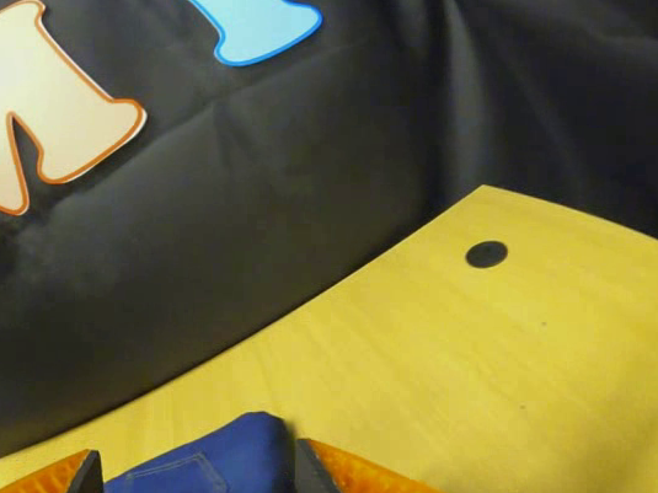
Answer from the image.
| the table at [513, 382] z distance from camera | 34.4 centimeters |
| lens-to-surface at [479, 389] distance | 35.7 centimeters |
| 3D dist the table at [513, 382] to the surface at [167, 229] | 45.1 centimeters |
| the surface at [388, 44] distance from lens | 56.9 centimeters |
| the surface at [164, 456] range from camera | 36.3 centimeters |
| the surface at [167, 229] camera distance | 47.5 centimeters |
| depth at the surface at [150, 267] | 47.7 centimeters |
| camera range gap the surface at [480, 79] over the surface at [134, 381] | 17.0 centimeters |
